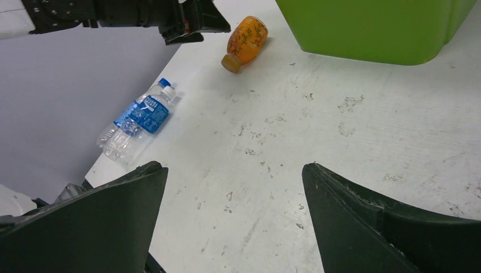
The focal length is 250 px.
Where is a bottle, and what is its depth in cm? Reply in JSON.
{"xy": [133, 136], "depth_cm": 61.2}
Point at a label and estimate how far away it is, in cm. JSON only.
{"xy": [149, 114], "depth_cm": 56.5}
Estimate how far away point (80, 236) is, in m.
0.069
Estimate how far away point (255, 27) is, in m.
0.514
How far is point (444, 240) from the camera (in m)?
0.049
